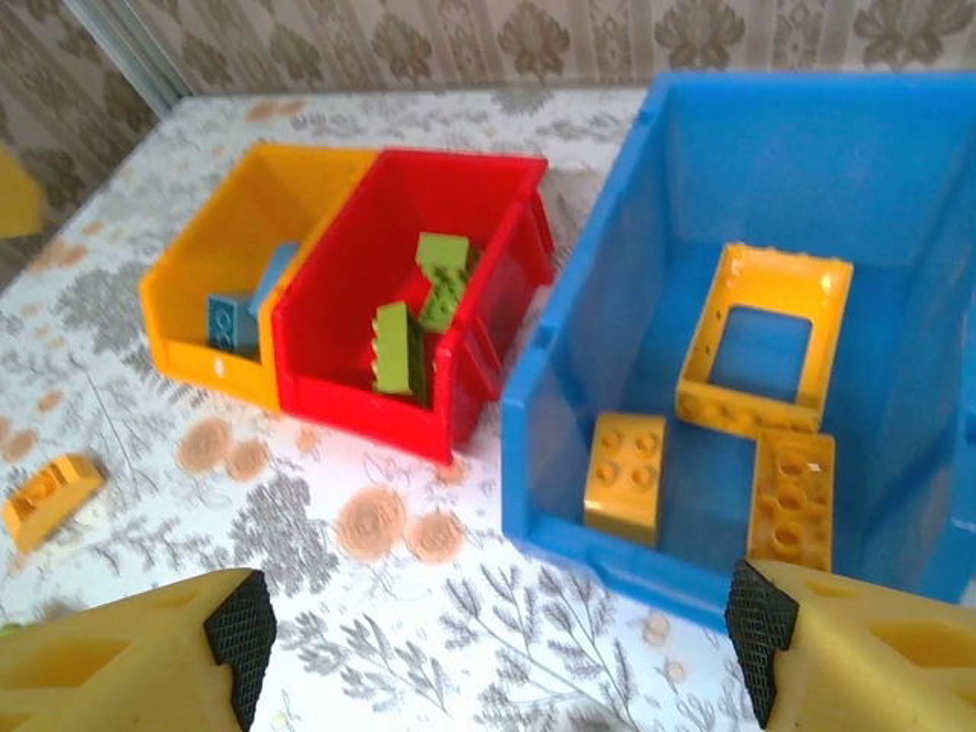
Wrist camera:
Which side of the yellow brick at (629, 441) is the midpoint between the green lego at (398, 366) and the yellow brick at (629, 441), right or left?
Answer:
Left.
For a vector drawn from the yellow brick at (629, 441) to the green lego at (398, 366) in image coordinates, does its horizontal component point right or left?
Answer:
Left.
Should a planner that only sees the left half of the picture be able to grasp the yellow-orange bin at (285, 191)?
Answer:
Yes.
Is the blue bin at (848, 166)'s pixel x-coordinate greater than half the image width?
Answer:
Yes.
